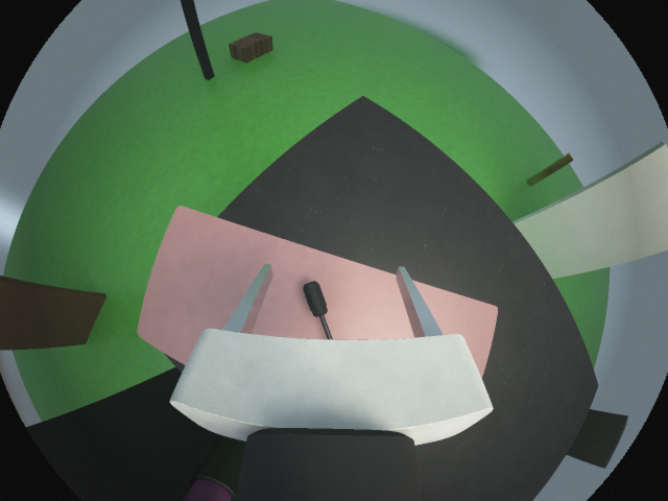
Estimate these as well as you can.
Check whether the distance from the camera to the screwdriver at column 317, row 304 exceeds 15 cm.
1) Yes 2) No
1)
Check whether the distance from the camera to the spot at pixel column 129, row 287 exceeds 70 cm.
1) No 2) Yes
2)
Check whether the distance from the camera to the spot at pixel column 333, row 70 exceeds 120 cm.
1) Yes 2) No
1)
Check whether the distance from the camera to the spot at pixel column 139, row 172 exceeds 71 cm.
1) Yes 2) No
1)
